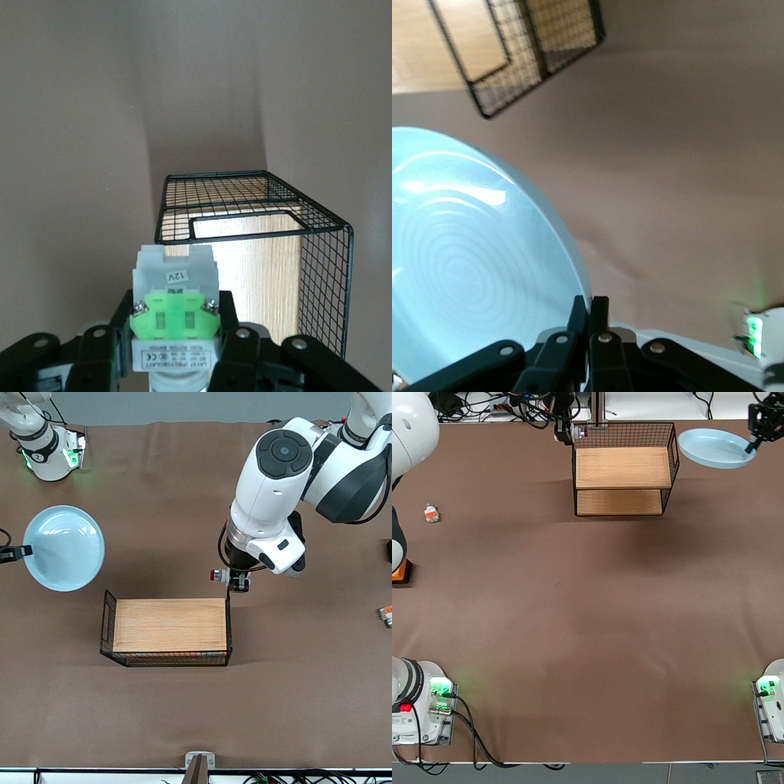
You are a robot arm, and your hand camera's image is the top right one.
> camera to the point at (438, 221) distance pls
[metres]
0.189
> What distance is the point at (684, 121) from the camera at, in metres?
0.448
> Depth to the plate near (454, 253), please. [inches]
7.6
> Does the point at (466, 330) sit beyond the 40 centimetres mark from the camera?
No.
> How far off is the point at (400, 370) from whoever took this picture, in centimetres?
21.9
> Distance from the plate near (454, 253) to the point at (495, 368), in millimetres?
106
